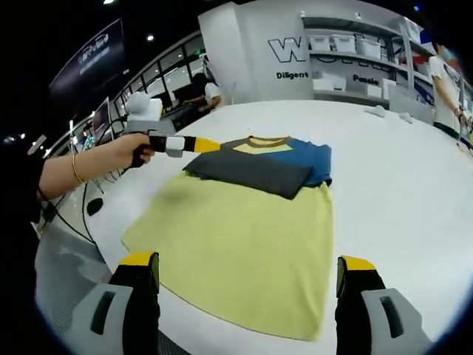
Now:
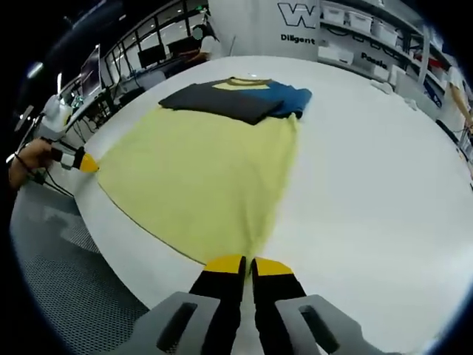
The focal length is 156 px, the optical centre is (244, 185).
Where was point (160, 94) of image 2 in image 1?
hidden
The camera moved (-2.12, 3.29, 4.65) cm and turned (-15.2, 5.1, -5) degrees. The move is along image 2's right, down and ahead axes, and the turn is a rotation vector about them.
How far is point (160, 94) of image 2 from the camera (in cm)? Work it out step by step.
Same point in image 1: hidden, so can't triangulate
Depth ≈ 42.2 cm
